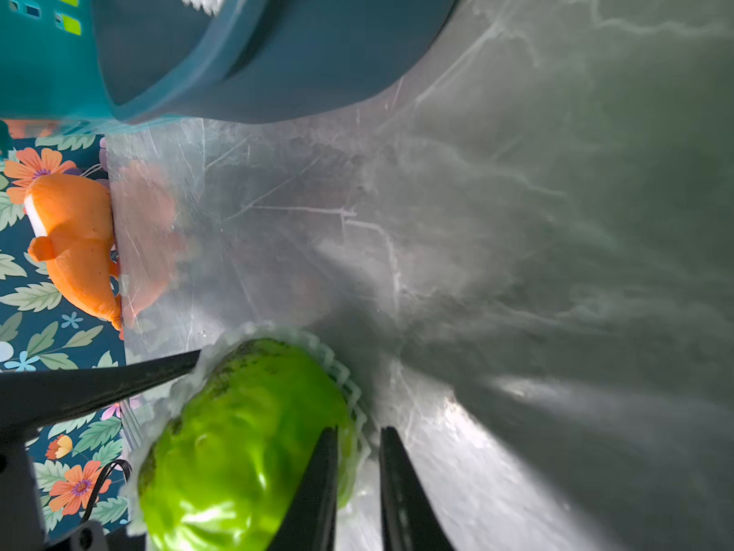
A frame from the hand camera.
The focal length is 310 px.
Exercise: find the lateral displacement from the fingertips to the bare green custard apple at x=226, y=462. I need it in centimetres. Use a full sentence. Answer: The lateral offset of the bare green custard apple at x=226, y=462 from the gripper fingertips is 3.8 cm left.
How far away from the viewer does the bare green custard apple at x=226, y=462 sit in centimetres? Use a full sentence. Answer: Along the camera's viewing axis, the bare green custard apple at x=226, y=462 is 9.5 cm out.
